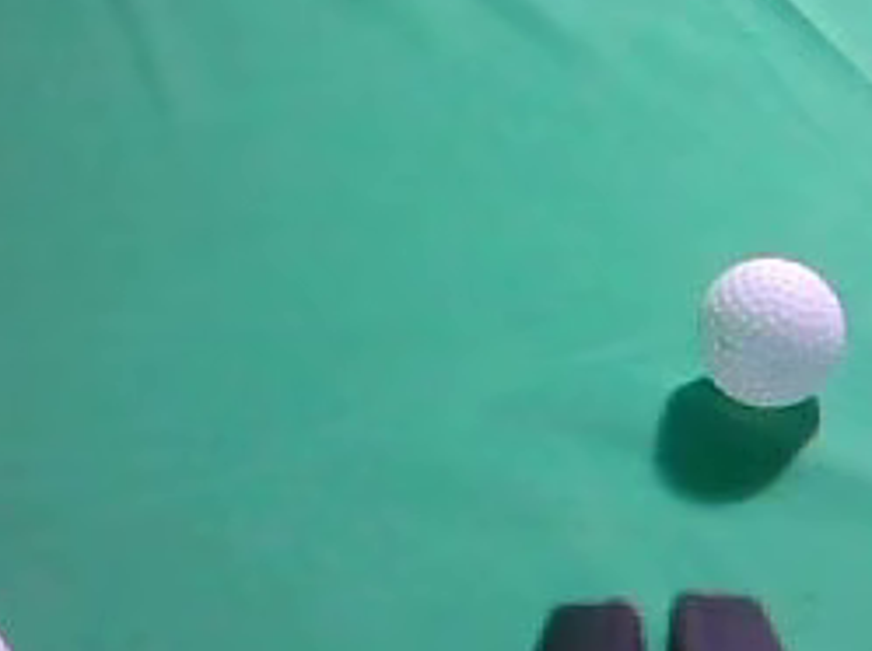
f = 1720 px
With the gripper opened to 7 centimetres, will the ball fit between the fingers?
Options: No | Yes
Answer: Yes
